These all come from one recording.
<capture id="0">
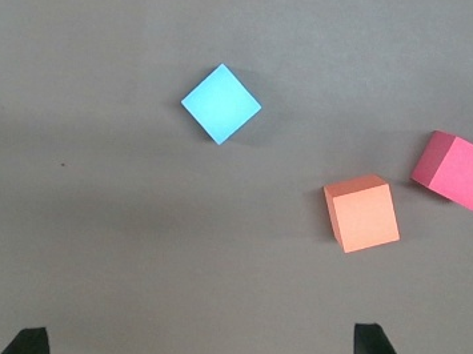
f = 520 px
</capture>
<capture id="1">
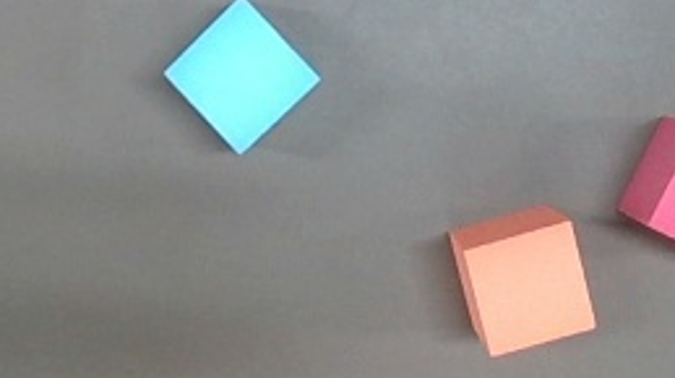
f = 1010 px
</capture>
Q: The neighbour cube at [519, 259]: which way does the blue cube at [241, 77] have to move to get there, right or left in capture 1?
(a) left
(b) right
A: b
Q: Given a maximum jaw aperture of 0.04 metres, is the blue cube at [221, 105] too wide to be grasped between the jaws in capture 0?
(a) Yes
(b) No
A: a
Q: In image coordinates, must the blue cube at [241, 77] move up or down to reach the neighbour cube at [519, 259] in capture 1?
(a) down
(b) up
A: a
